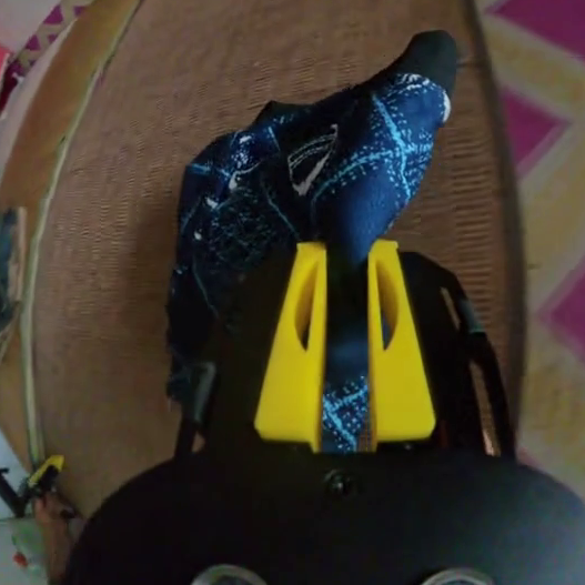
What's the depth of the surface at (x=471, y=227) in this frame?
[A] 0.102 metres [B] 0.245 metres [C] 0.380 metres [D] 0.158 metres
B
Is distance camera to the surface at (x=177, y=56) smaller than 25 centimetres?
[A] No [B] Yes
A
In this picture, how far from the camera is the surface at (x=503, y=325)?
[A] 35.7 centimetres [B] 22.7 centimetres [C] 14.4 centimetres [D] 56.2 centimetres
B
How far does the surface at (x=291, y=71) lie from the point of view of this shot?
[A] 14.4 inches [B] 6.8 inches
A
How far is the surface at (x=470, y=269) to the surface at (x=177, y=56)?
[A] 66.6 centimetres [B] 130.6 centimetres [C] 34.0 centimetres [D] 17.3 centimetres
A
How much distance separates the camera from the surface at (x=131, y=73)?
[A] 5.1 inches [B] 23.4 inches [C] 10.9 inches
B
